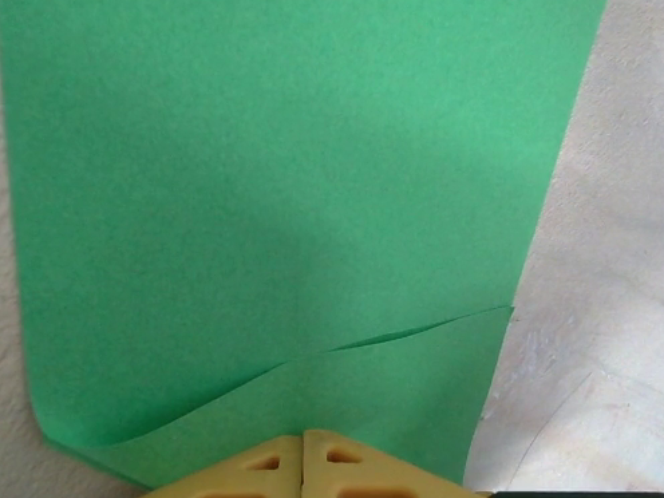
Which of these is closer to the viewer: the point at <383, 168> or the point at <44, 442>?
the point at <44, 442>
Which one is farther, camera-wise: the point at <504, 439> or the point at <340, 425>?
the point at <504, 439>
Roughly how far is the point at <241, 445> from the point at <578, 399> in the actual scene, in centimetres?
approximately 14.2 centimeters
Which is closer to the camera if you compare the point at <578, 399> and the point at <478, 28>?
the point at <478, 28>
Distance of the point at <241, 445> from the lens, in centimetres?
approximately 8.2 centimeters
